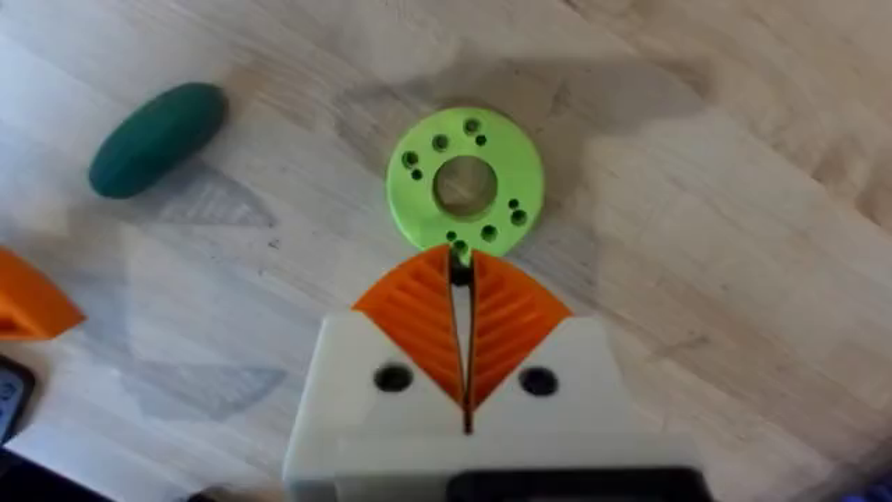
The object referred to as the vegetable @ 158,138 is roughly 0.09 m long.
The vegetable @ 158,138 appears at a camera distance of 0.27 m.
